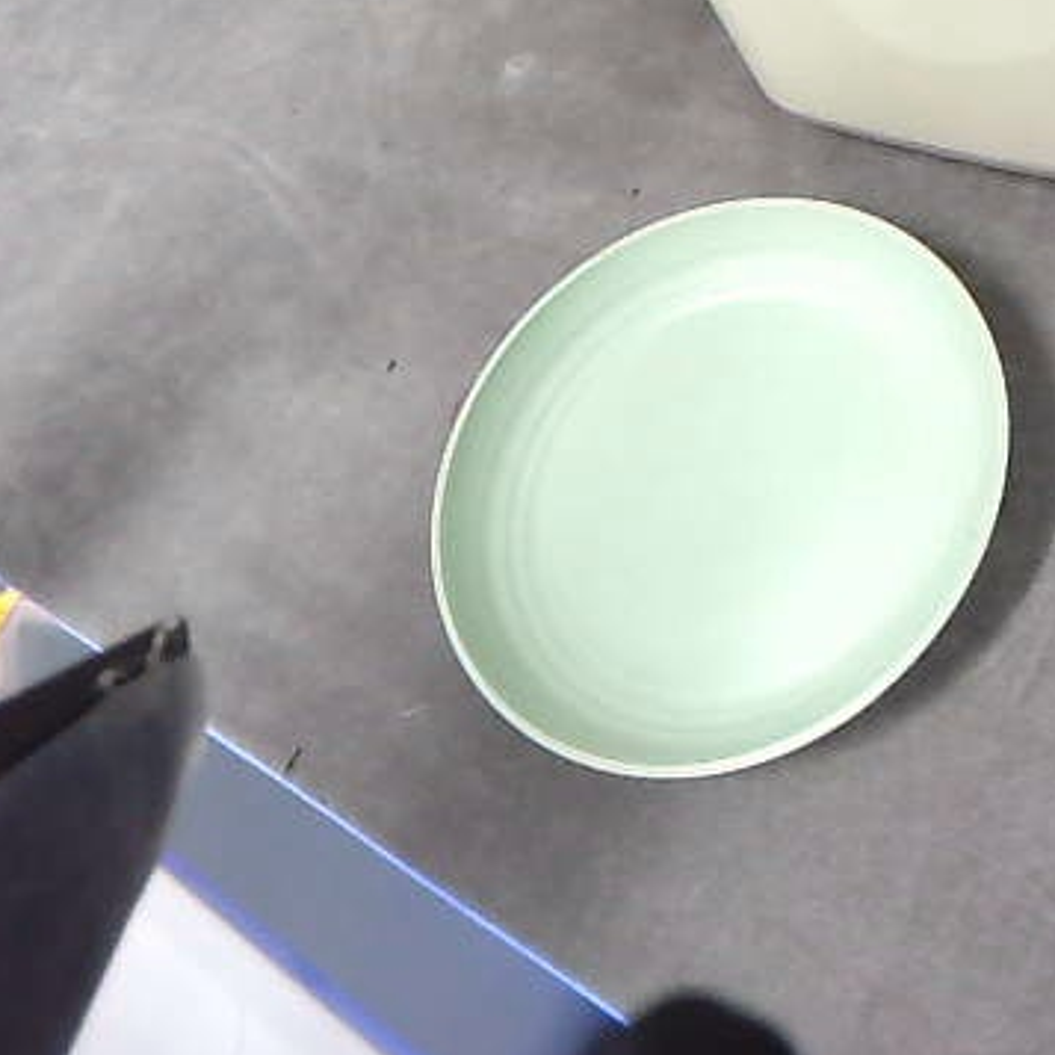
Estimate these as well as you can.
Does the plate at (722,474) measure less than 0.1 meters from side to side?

no

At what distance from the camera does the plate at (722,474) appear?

approx. 17.3 inches

